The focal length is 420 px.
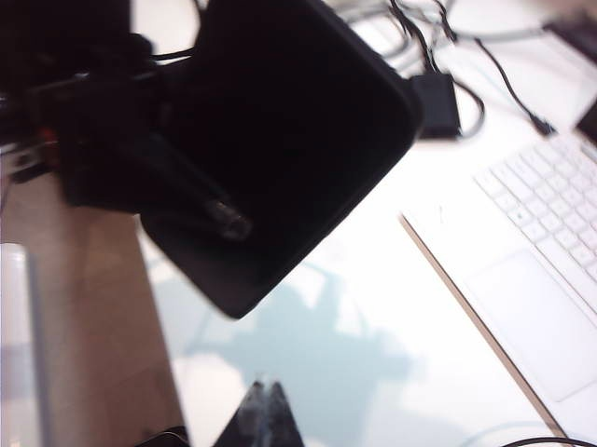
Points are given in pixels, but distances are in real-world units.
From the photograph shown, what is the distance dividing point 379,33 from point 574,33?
0.25 meters

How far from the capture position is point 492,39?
55.6 centimetres

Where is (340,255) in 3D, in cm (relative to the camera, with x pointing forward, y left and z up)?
(41.1, -3.6, -3.3)

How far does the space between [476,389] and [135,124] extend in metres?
0.31

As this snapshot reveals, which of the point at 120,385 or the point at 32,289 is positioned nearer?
the point at 32,289

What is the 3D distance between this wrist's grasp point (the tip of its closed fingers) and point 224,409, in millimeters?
283

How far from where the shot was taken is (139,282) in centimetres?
134.2

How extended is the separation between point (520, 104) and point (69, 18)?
0.47 metres

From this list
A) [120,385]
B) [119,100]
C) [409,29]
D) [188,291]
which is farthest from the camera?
[120,385]

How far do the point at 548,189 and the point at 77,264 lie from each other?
4.603 ft

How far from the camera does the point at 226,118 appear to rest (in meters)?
0.17

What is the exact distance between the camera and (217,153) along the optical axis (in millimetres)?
179

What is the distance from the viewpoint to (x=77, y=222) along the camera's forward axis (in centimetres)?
149.9

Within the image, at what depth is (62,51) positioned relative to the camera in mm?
174

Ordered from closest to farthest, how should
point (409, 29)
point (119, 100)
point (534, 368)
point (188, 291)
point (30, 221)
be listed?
point (119, 100) → point (534, 368) → point (188, 291) → point (409, 29) → point (30, 221)

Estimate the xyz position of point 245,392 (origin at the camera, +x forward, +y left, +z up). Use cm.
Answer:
(35.3, 4.8, -14.2)

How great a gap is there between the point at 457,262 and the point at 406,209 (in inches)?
2.80

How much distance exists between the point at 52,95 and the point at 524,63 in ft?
1.76

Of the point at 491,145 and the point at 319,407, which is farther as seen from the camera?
the point at 491,145

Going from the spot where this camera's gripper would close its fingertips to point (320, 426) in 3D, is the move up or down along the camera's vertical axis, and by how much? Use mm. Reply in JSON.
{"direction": "down", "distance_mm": 123}

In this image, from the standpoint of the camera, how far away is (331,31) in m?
0.13

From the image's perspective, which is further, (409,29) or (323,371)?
(409,29)

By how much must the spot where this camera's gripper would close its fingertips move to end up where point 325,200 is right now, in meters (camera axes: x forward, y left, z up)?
(0.062, -0.017, 0.045)

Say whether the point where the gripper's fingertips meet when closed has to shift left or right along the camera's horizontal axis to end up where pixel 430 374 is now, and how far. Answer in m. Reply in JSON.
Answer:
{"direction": "right", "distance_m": 0.111}

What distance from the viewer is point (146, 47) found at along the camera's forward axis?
0.674 feet

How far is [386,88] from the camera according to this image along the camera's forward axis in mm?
132

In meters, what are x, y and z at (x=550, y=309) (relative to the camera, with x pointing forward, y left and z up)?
(0.355, -0.206, -0.073)
